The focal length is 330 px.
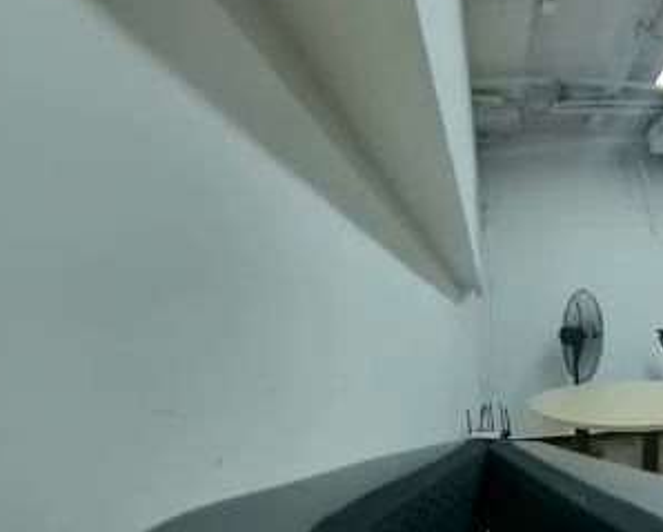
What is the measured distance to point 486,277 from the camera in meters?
3.00

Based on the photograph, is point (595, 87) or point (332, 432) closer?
point (332, 432)

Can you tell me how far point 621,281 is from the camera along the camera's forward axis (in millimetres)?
2336

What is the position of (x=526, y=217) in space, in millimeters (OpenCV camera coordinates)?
(1885, -526, 2937)

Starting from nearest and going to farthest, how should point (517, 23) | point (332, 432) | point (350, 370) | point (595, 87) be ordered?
point (332, 432) → point (350, 370) → point (517, 23) → point (595, 87)

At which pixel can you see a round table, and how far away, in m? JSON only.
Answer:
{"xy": [628, 408], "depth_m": 0.977}

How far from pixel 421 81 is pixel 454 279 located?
181.5cm

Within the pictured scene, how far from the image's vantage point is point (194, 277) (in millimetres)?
283

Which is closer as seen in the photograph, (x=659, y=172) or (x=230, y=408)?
(x=230, y=408)

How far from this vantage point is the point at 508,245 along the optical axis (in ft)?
9.72

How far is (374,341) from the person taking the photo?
2.201 feet

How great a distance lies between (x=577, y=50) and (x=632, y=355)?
108.62 inches

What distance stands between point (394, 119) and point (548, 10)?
189.4 cm

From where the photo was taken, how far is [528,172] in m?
3.02

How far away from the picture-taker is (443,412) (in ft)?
4.56

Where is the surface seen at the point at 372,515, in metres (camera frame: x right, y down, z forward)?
(0.005, 0.053, 0.063)

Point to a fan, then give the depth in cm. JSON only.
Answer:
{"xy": [581, 323], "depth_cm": 225.3}

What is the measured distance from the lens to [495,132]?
3093 millimetres

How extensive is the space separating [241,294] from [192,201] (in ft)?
0.32
